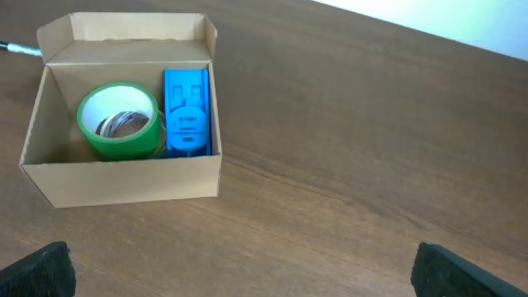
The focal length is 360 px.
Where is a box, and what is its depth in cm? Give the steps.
Location: (103, 47)
Endpoints: (114, 14), (123, 203)
Span in the image = √((123 - 114)² + (203 - 14)²) = 189 px
Physical span ≈ 24.4 cm
Distance = focal length · physical span / span in the image = 360 · 24.4 / 189 = 46.5 cm
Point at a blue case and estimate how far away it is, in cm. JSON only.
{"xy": [187, 92], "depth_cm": 43.3}
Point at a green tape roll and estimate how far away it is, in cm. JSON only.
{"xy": [116, 98], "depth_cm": 43.9}
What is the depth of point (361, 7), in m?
0.700
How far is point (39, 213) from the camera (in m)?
0.407
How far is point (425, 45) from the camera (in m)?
0.674
